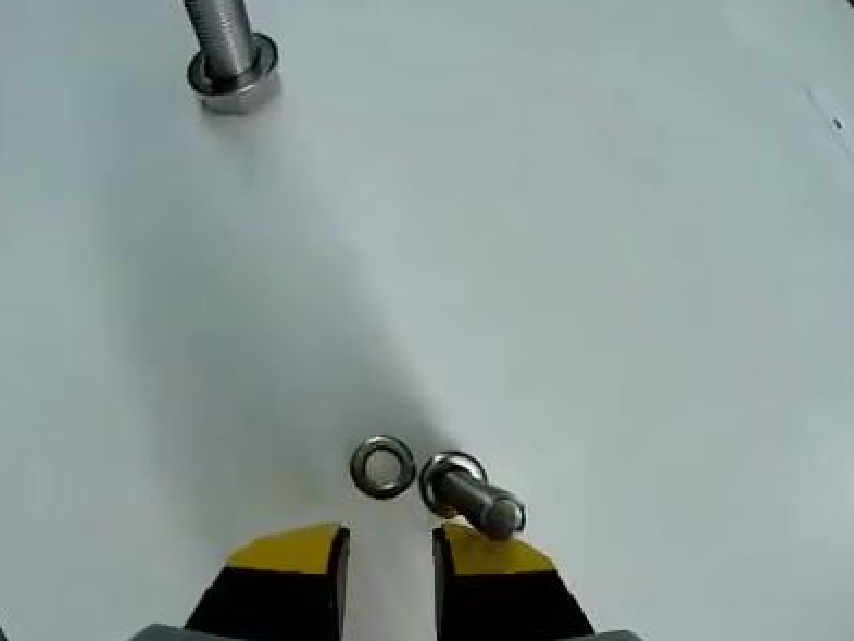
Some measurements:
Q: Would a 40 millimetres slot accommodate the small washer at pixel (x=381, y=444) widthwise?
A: yep
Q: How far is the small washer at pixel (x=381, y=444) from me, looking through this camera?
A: approximately 140 millimetres
